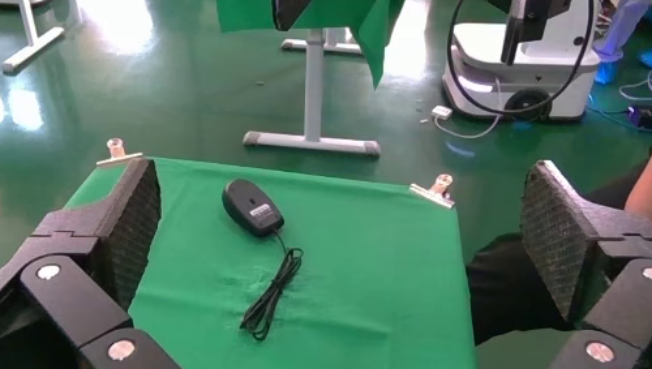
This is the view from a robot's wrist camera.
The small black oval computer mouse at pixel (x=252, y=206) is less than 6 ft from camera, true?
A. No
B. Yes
B. Yes
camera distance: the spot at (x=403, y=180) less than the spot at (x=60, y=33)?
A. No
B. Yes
B. Yes
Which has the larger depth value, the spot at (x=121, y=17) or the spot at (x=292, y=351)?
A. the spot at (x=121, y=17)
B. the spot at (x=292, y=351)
A. the spot at (x=121, y=17)
